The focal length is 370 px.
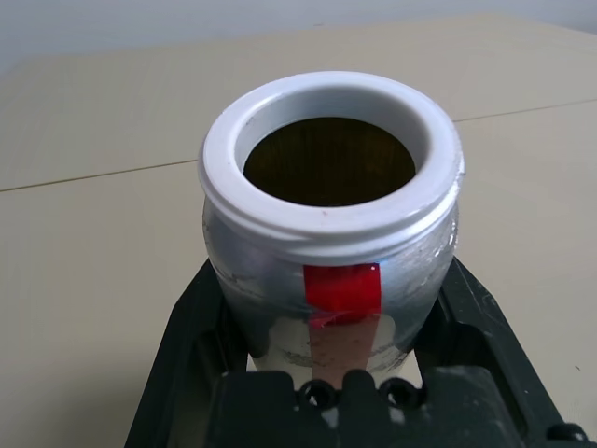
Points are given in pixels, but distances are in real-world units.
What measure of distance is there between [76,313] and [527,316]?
29.2cm

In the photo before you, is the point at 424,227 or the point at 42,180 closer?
the point at 424,227

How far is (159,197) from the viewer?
0.350 m

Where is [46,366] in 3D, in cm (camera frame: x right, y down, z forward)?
(-15.0, 8.3, 21.4)

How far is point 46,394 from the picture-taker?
200mm

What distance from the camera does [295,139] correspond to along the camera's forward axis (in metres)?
0.088

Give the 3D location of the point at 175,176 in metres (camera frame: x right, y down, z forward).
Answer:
(-0.128, -0.050, 0.375)

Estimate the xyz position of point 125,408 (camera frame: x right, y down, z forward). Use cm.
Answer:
(-9.3, 9.7, 19.3)

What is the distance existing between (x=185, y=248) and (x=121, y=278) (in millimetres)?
50

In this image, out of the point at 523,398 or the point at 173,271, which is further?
the point at 173,271

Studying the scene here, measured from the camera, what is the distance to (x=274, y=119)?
0.081m

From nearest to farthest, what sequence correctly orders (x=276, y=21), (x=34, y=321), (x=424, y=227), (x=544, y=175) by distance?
1. (x=424, y=227)
2. (x=34, y=321)
3. (x=544, y=175)
4. (x=276, y=21)

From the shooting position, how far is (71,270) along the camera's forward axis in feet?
0.907

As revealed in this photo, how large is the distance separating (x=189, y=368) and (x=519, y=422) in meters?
0.060

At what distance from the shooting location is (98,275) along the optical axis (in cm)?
27.1

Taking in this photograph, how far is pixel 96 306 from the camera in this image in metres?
0.248

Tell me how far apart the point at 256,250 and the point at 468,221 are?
0.272 meters

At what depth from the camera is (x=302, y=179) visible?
3.90 inches

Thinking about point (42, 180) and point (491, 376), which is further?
point (42, 180)

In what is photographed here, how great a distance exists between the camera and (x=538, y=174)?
1.121 ft

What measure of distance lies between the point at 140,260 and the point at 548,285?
11.47 inches

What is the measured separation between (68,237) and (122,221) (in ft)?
0.144

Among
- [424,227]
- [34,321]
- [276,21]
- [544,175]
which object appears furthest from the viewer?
[276,21]
